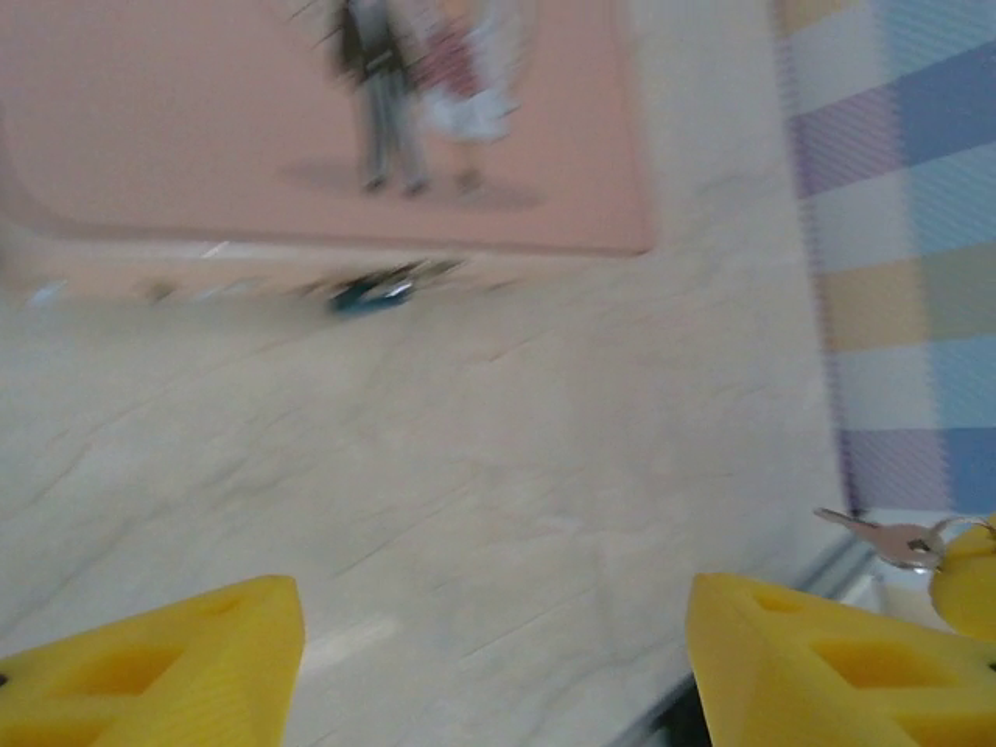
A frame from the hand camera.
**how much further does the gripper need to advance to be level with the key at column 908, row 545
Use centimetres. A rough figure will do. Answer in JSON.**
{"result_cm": 5}

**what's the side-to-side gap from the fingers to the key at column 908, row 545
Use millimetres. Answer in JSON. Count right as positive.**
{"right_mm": 101}

